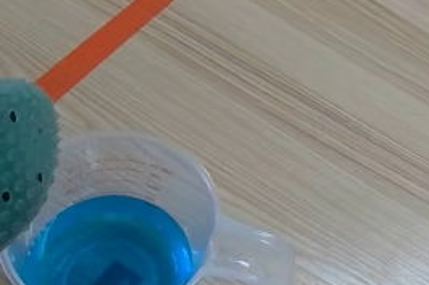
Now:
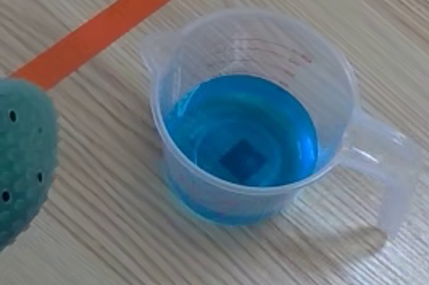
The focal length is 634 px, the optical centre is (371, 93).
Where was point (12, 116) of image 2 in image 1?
on the gripper
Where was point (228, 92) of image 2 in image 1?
[92, 216]
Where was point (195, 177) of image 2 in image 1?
out of view
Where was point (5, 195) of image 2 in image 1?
on the gripper
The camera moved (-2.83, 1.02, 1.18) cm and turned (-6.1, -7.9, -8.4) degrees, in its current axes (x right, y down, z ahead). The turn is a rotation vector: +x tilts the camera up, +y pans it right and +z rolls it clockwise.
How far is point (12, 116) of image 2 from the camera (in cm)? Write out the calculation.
Same point in image 1: it moves with the camera, so can't triangulate
Depth ≈ 10.0 cm
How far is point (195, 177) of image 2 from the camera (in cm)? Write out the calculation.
Same point in image 1: out of view, so can't triangulate
Depth ≈ 26.3 cm
